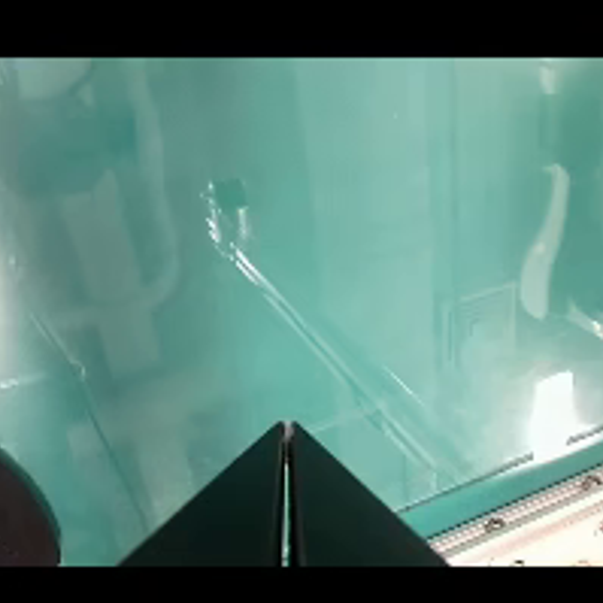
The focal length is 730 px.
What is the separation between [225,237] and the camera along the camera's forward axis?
0.994ft

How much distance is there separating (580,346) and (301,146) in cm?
20.8

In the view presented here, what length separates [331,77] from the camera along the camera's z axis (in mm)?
293

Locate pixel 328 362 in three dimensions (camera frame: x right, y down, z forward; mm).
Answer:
(13, 29, 348)

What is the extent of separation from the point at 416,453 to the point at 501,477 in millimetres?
68

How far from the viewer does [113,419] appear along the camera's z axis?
0.318 m

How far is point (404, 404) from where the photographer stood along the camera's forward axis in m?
0.376

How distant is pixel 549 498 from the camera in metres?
0.448

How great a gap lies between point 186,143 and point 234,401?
0.399 feet

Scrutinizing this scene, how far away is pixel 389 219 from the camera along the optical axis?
0.330 m

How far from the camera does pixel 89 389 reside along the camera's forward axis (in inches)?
12.10

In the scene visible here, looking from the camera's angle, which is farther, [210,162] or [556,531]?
[556,531]

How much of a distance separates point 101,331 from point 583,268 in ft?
0.809

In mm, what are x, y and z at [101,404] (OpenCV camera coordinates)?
(-87, 45, 312)

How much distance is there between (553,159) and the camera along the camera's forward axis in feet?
1.145

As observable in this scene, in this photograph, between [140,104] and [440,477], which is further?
[440,477]

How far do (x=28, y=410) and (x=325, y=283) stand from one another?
0.139 meters

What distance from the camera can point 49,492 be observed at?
321mm

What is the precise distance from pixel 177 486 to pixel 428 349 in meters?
0.141

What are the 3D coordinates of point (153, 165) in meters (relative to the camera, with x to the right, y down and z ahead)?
(-0.057, -0.052, 0.280)
